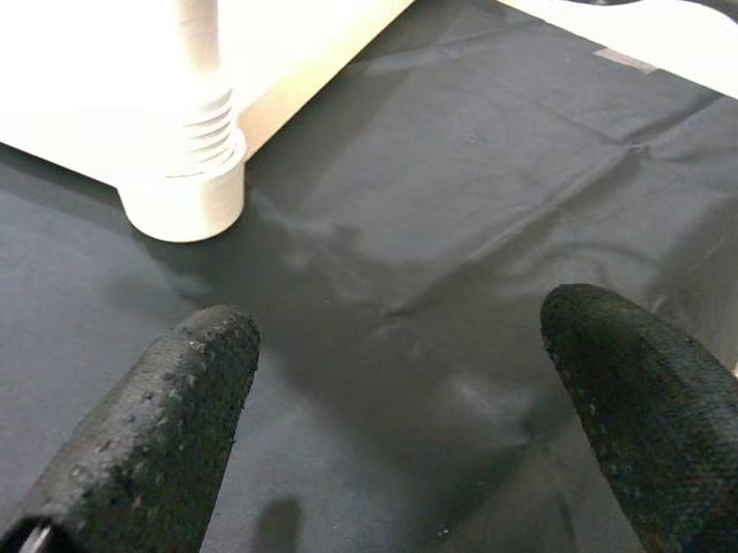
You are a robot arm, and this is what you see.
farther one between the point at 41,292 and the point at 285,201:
point at 285,201
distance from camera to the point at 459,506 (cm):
18
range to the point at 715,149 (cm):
36
